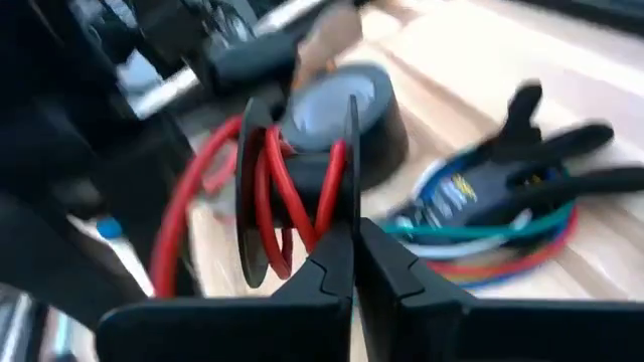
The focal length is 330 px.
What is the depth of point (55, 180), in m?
0.10
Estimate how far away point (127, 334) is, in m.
0.04
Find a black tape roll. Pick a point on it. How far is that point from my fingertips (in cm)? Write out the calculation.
Where the fingertips would meet: at (352, 235), depth ≈ 10.9 cm
Black tape roll: at (316, 124), depth ≈ 28.4 cm
Forward = object depth - fingertip depth = 28.4 - 10.9 = 17.5 cm
Right of the fingertips ≈ -1.5 cm
Down from the fingertips ≈ -6.7 cm
Straight-line distance = √(forward² + right² + down²) = √(17.5² + (-1.5)² + (-6.7)²) = 18.8 cm
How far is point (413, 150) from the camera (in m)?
0.32
